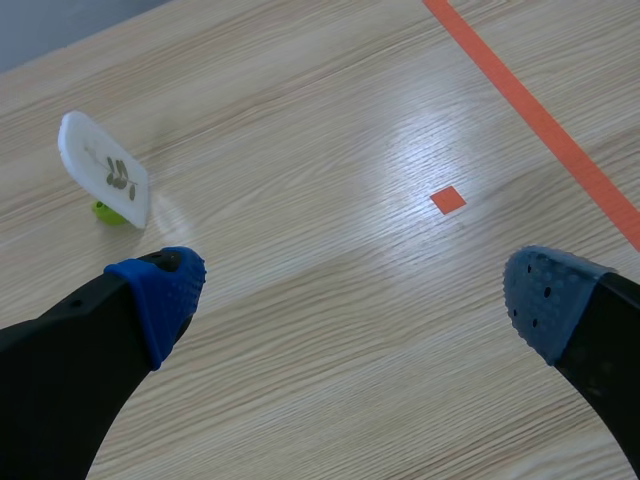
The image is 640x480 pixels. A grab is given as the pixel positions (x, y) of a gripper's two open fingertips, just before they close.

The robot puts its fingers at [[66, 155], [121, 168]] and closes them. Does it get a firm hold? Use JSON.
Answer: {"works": true}

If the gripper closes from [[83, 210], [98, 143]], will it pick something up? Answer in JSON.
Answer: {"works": false, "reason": "finger_hits_object"}

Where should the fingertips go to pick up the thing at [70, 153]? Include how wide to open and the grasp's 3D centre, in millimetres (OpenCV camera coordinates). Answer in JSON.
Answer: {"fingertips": [[77, 209], [104, 113]], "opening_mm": 88, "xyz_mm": [-179, -68, 301]}

